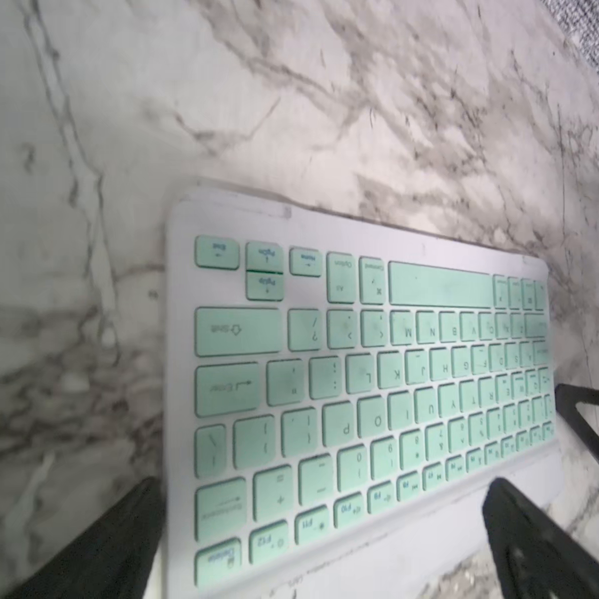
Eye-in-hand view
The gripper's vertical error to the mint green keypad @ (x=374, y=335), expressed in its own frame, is 1.3 centimetres up.
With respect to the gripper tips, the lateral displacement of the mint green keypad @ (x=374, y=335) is 2.3 centimetres to the right.
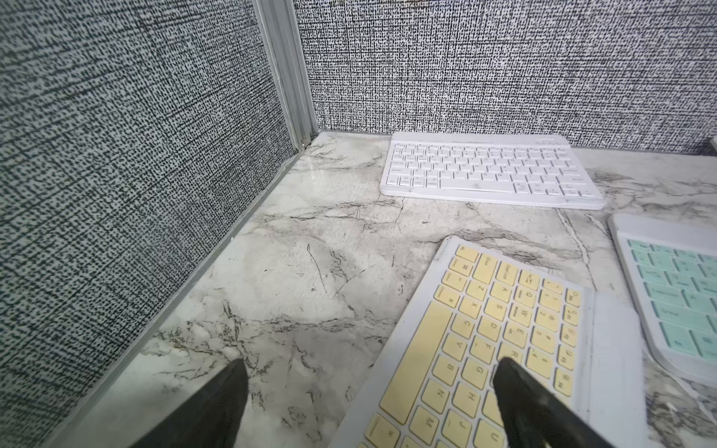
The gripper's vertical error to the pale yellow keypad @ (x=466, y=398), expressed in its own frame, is 7.5 centimetres down.
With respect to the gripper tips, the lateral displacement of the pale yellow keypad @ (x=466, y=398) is 6.4 centimetres to the right.
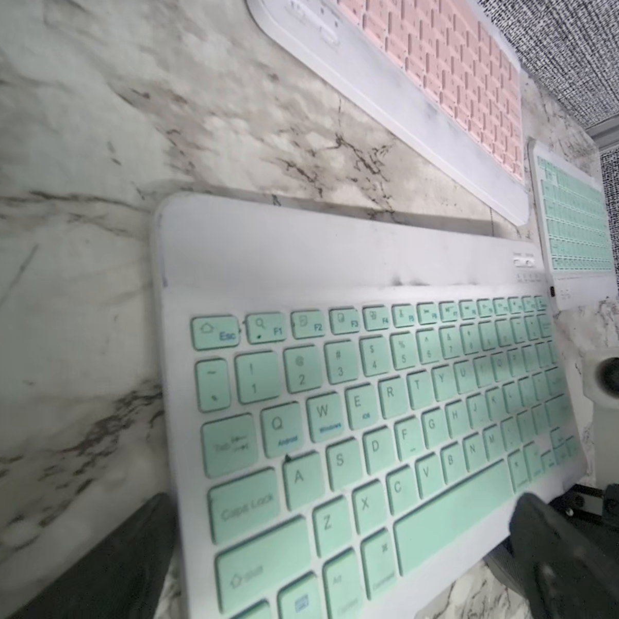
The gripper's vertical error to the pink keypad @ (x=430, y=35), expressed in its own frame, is 13.4 centimetres up.
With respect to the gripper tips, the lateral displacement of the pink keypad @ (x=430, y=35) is 5.5 centimetres to the right.
